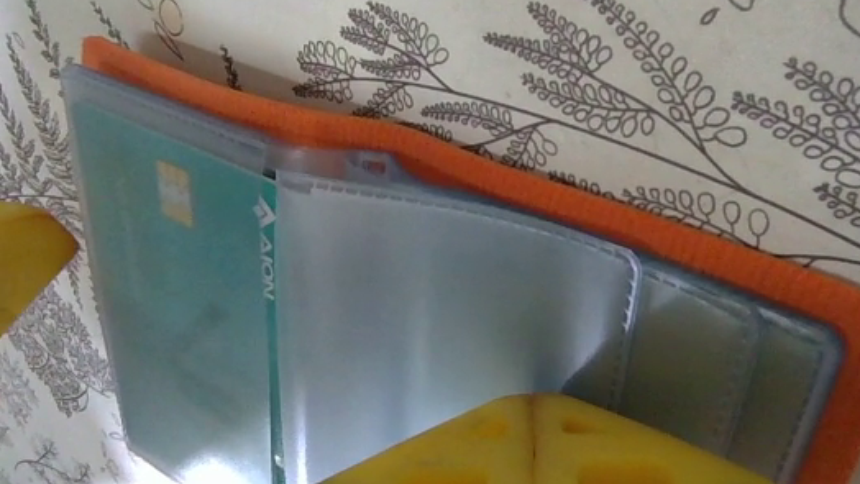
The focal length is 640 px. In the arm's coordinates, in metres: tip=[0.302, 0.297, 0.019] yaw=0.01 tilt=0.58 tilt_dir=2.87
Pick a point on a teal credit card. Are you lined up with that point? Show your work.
Teal credit card: at (179, 219)
Where the gripper would land: (556, 401)
Error right in the picture ≈ -0.065 m
Error up in the picture ≈ 0.024 m
Picture right, in the arm's axes = (cos(yaw), sin(yaw)) = (cos(0.01), sin(0.01)) = (1.000, 0.010)
Picture up, in the arm's axes = (-sin(yaw), cos(yaw)) = (-0.010, 1.000)
Move = error right × picture right + error up × picture up = -0.065 × (1.000, 0.010) + 0.024 × (-0.010, 1.000) = (-0.065, 0.023) m
New position = tip + move = (0.302, 0.297) + (-0.065, 0.023) = (0.237, 0.320) m
Length of the move = √((-0.065)² + 0.023²) = 0.069 m
Lined up (within 0.02 m)? 0.069 ≥ 0.02, so no
